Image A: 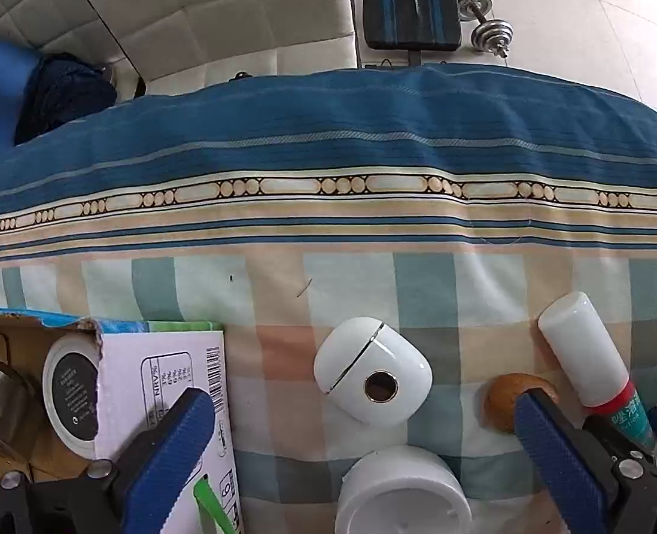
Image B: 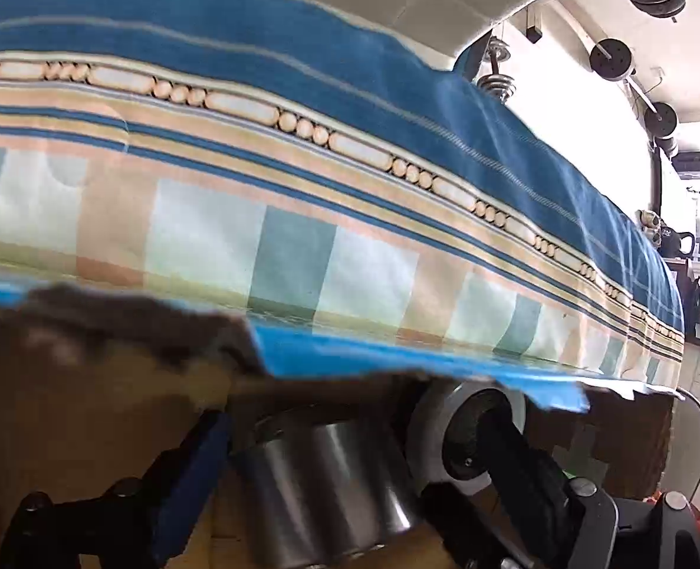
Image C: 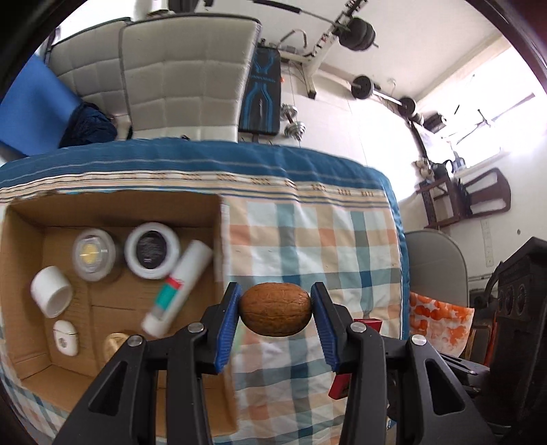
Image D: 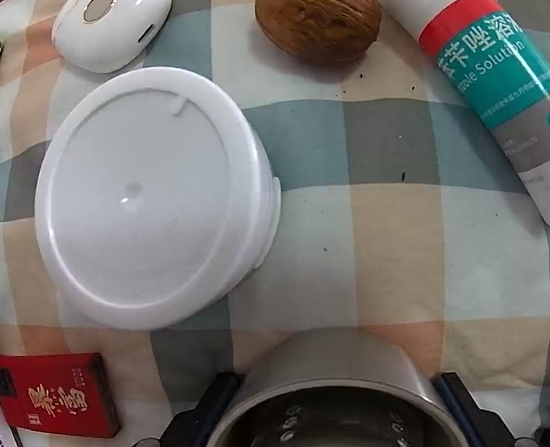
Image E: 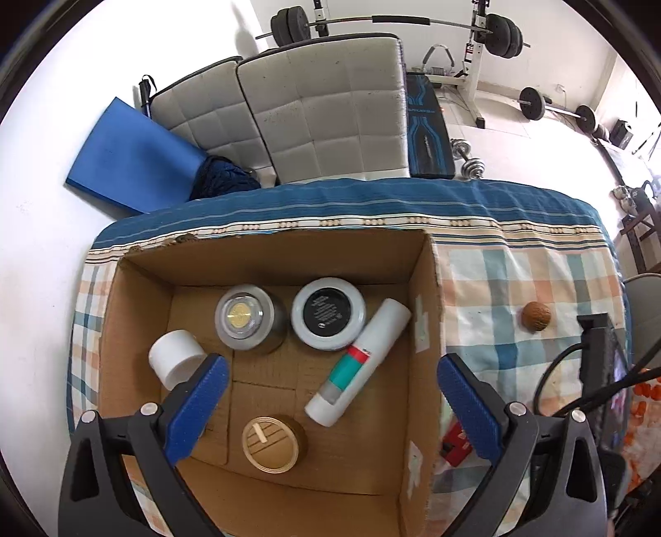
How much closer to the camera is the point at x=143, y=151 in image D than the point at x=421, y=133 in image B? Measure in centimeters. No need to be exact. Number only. 7
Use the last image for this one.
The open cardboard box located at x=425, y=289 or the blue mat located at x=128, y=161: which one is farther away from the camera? blue mat
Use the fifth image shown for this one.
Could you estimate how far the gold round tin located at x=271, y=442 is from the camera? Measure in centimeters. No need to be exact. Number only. 20
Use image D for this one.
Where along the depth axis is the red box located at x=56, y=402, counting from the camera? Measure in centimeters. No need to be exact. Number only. 12
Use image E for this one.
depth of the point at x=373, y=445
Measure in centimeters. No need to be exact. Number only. 21
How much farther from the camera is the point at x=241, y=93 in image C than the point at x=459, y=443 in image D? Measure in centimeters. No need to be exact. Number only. 48
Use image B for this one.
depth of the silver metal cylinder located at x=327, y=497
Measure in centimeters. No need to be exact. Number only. 10
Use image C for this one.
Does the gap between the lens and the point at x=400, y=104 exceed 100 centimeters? yep
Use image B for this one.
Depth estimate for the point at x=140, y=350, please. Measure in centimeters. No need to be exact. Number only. 12
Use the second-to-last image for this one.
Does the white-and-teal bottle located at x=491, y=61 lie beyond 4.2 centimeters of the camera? yep
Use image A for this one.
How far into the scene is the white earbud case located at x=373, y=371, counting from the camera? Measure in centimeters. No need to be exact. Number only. 16
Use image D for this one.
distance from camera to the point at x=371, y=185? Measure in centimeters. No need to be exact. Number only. 12
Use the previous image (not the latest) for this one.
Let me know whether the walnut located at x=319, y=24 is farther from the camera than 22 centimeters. nope
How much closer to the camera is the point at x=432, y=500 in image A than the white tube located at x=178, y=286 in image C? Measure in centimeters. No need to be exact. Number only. 8
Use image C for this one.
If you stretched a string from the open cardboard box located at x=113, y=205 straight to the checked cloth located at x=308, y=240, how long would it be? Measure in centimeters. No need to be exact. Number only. 28
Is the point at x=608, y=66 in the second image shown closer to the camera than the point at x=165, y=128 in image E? nope
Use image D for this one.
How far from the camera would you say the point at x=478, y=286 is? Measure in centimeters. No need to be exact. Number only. 11
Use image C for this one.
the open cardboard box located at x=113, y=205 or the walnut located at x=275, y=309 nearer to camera walnut
